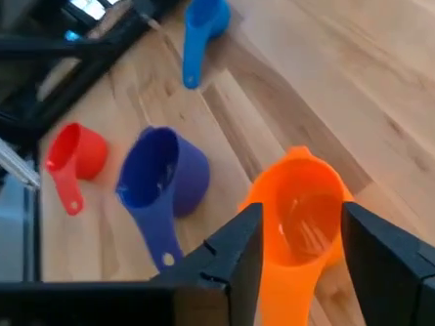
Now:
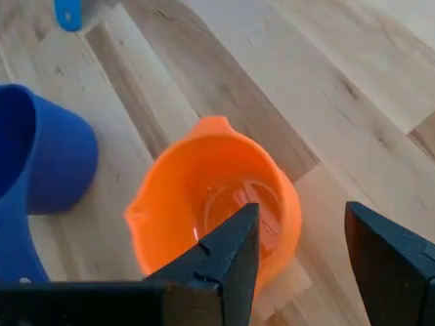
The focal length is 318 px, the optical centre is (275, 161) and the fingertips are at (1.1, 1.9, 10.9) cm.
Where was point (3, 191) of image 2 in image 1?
[155, 197]
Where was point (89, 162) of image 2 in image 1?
[204, 181]
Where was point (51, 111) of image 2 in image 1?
[185, 145]
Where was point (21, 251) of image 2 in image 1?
[167, 236]
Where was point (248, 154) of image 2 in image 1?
[323, 173]
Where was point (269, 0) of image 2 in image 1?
[336, 65]
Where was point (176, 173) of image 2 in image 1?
[270, 187]
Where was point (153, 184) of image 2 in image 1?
[255, 195]
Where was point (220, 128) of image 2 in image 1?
[303, 154]
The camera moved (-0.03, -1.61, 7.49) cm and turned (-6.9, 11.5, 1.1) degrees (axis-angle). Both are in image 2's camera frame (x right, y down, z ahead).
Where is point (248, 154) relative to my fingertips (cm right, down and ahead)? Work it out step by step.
Match in image 1: (323, 173)
Lens distortion: small
Corrected for the turn = (323, 173) rotated by (6.9, -11.5, -1.1) degrees = (259, 134)
Shift in y = 134 - 154 = -20 px
Pixels from centre = 134 - 161 = -27 px
Depth = (focal length · move down - pixels from centre · move ahead) / shift = (318 · (-1.61) - (-27) · 7.49) / (-20) = (-511.98 - (-202.23)) / (-20) = -309.75 / (-20) = 15.5 cm
Right of the camera = (x - centre x) · depth / focal length = (248 - 275) · 15.5 / 318 = -1.3 cm
Down from the camera = (y - centre y) · depth / focal length = (154 - 161) · 15.5 / 318 = -0.3 cm
From the fingertips = (right, down, depth) - fingertips = (-1.3, -0.3, 15.5) - (1.1, 1.9, 10.9) = (-2.4, -2.2, 4.6) cm
Would closing now pinch that exact spot? no
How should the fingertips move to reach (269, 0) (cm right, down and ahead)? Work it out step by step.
Match in image 1: (336, 65)
Lens distortion: small
Corrected for the turn = (336, 65) rotated by (6.9, -11.5, -1.1) degrees = (270, 23)
Shift in y = 23 - 0 = 23 px
Pixels from centre = 23 - 161 = -138 px
Depth = (focal length · move down - pixels from centre · move ahead) / shift = (318 · (-1.61) - (-138) · 7.49) / 23 = (-511.98 - (-1033.62)) / 23 = 521.64 / 23 = 22.7 cm
Right of the camera = (x - centre x) · depth / focal length = (269 - 275) · 22.7 / 318 = -0.4 cm
Down from the camera = (y - centre y) · depth / focal length = (0 - 161) · 22.7 / 318 = -11.5 cm
From the fingertips = (right, down, depth) - fingertips = (-0.4, -11.5, 22.7) - (1.1, 1.9, 10.9) = (-1.5, -13.4, 11.8) cm
Would closing now pinch that exact spot? no
